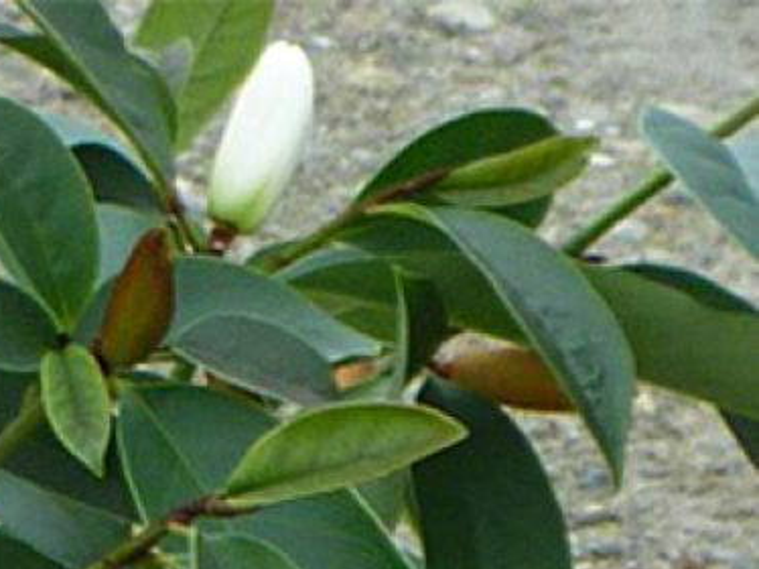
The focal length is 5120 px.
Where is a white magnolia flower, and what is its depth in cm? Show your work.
Pixel: (262, 139)
Endpoints: (232, 226), (295, 45)
Apparent size = √((295 - 232)² + (226 - 45)²) = 192 px
Actual size ≈ 3.1 cm
Depth = focal length · actual size / apparent size = 5120 · 3.1 / 192 = 82.7 cm
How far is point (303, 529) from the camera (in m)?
0.73
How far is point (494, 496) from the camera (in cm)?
79.9
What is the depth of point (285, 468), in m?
0.68
